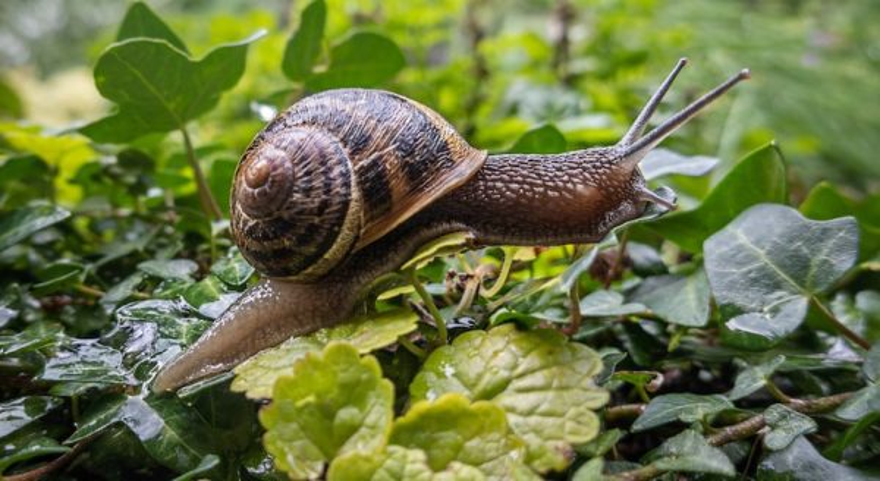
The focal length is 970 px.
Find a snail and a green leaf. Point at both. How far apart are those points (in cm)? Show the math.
Snail: at (395, 204), depth ~ 12.2 cm
Green leaf: at (522, 386), depth ~ 9.9 cm
Difference across the image ~ 2.4 cm
Depth difference = 12.2 - 9.9 = 2.3 cm
Total distance = sqrt(difference across the image**2 + depth difference**2) = sqrt(2.4**2 + 2.3**2) = 3.3 cm
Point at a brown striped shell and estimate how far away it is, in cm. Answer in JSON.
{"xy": [342, 178], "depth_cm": 12.0}
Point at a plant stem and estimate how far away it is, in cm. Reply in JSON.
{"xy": [201, 181], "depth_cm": 14.4}
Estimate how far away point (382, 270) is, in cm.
11.8
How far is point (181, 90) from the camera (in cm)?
13.6
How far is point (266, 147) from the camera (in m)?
0.120
